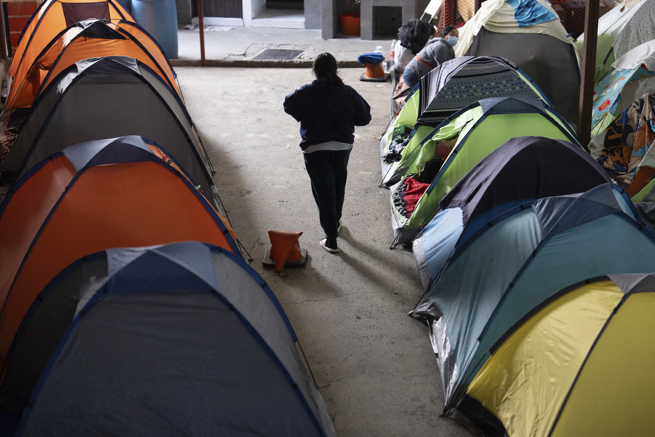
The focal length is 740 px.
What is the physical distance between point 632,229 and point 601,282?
0.63 metres

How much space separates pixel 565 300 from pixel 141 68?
4811mm

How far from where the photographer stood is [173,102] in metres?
7.47

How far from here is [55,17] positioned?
1013 cm

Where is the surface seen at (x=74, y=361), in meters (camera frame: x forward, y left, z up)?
(3.27, 1.11, -0.63)

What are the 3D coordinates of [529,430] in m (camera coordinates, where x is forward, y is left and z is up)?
(3.62, -1.00, -1.05)

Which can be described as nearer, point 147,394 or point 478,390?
point 147,394

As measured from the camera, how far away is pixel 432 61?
8505mm

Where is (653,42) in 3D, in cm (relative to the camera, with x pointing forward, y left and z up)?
(818, -365, 197)

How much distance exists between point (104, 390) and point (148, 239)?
4.87ft

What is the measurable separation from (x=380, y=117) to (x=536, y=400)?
6133 millimetres

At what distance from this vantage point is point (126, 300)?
3312 mm

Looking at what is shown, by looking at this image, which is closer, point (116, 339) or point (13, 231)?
point (116, 339)

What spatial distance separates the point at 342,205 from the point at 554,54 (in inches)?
142

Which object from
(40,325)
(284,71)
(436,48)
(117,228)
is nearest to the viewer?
(40,325)

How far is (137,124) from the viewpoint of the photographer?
6.84 m

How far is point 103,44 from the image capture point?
330 inches

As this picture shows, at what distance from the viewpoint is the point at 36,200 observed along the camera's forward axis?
495 cm

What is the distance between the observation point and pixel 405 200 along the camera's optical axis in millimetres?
6638

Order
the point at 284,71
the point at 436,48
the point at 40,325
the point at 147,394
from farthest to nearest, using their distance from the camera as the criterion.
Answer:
1. the point at 284,71
2. the point at 436,48
3. the point at 40,325
4. the point at 147,394

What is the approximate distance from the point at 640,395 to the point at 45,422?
8.98 feet

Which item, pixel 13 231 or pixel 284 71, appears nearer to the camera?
pixel 13 231

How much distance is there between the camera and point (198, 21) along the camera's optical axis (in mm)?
14451
